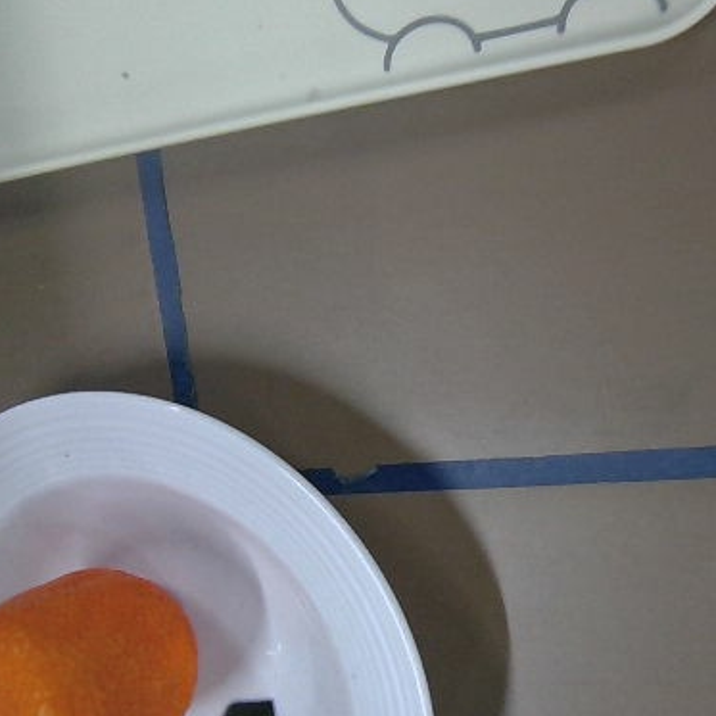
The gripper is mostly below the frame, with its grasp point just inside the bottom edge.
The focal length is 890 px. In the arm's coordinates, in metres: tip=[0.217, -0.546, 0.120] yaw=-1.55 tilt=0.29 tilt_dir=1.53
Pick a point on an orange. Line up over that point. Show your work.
Orange: pixel (75, 676)
Spot straight below the gripper: (635, 537)
Error right in the image ≈ -0.164 m
Error up in the image ≈ -0.038 m
Image right, in the arm's axes = (cos(yaw), sin(yaw)) = (cos(-1.55), sin(-1.55)) = (0.021, -1.000)
Image up, in the arm's axes = (-sin(yaw), cos(yaw)) = (1.000, 0.021)
Move = error right × image right + error up × image up = -0.164 × (0.021, -1.000) + (-0.038) × (1.000, 0.021) = (-0.041, 0.163) m
Target = tip + move = (0.217, -0.546) + (-0.041, 0.163) = (0.176, -0.383) m
Length of the move = √((-0.041)² + 0.163²) = 0.168 m
Lined up to begin with (within 0.02 m)? 0.168 ≥ 0.02, so no
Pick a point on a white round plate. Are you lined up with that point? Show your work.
White round plate: pixel (139, 484)
Spot straight below the gripper: (635, 537)
Error right in the image ≈ -0.164 m
Error up in the image ≈ 0.015 m
Image right, in the arm's axes = (cos(yaw), sin(yaw)) = (cos(-1.55), sin(-1.55)) = (0.021, -1.000)
Image up, in the arm's axes = (-sin(yaw), cos(yaw)) = (1.000, 0.021)
Move = error right × image right + error up × image up = -0.164 × (0.021, -1.000) + 0.015 × (1.000, 0.021) = (0.012, 0.164) m
Target = tip + move = (0.217, -0.546) + (0.012, 0.164) = (0.229, -0.382) m
Length of the move = √(0.012² + 0.164²) = 0.164 m
Lined up (within 0.02 m)? 0.164 ≥ 0.02, so no
